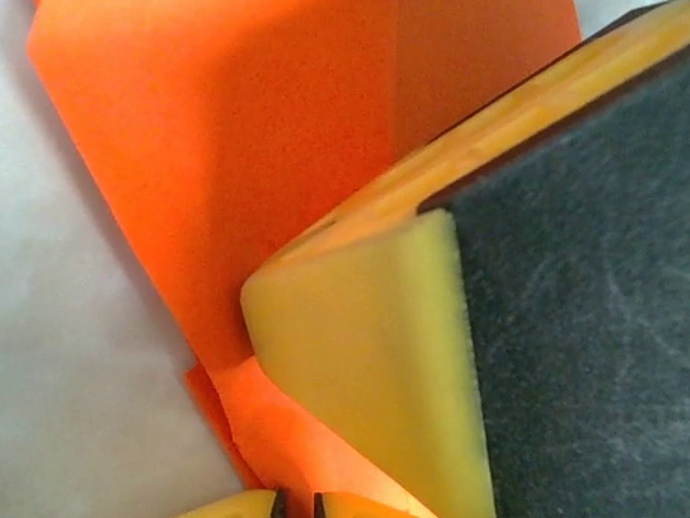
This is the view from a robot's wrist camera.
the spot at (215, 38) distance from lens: 3.2in
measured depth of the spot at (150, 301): 3.1in
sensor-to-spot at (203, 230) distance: 3.2in
